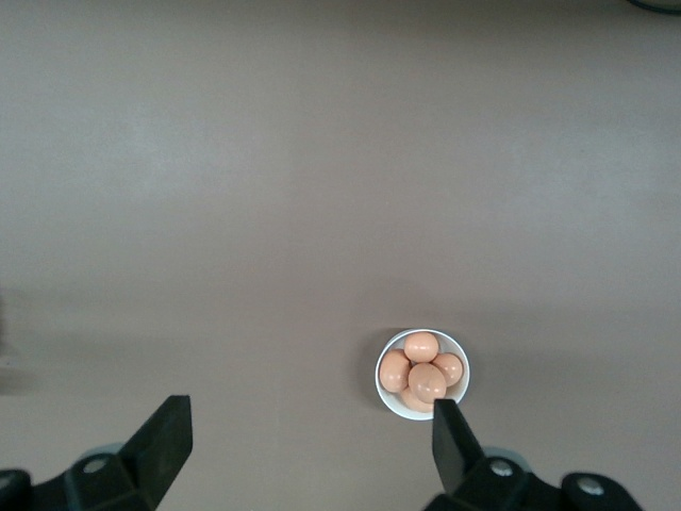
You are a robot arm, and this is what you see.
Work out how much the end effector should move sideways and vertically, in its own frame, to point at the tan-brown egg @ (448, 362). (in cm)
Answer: right: 14.6 cm, down: 11.3 cm
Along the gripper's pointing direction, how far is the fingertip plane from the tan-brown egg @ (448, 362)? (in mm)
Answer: 340 mm
